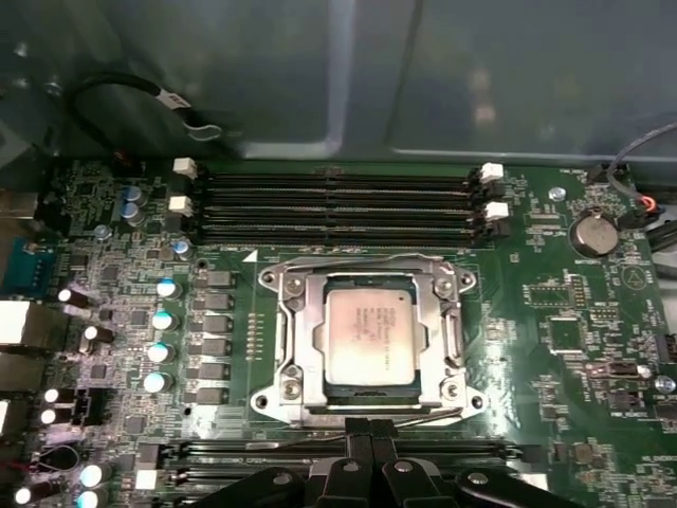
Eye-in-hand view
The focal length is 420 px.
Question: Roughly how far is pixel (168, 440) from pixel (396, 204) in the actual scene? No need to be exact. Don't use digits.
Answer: six inches

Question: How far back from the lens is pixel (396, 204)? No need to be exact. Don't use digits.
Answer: eight inches

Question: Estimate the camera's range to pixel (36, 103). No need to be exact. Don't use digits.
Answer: six inches

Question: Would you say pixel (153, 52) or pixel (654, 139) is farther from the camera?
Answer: pixel (654, 139)

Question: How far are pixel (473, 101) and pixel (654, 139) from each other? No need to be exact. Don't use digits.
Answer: four inches

